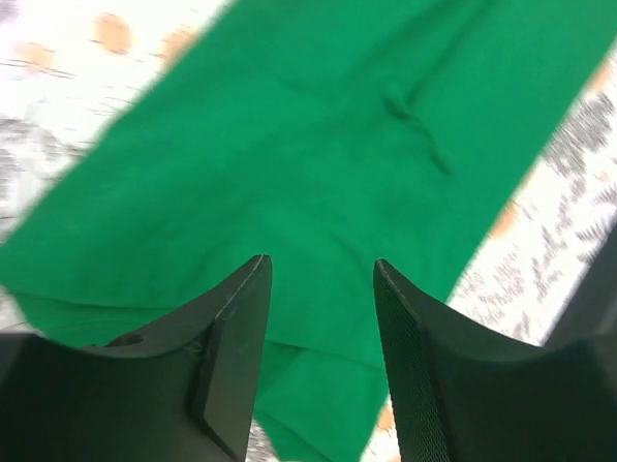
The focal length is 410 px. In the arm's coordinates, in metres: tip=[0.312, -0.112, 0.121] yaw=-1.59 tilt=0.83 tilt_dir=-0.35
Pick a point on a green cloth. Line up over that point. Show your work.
Green cloth: pixel (357, 120)
Going straight down, the gripper lands at: (263, 230)
Gap right in the picture ≈ 0.060 m
Gap up in the picture ≈ 0.068 m
Picture right, in the arm's axes = (cos(yaw), sin(yaw)) = (cos(-1.59), sin(-1.59)) = (-0.019, -1.000)
Picture up, in the arm's axes = (-sin(yaw), cos(yaw)) = (1.000, -0.019)
Move = gap right × picture right + gap up × picture up = 0.060 × (-0.019, -1.000) + 0.068 × (1.000, -0.019) = (0.067, -0.061) m
New position = tip + move = (0.312, -0.112) + (0.067, -0.061) = (0.379, -0.173) m
Length of the move = √(0.067² + (-0.061)²) = 0.091 m
Lined up to begin with (within 0.02 m)? 0.091 ≥ 0.02, so no
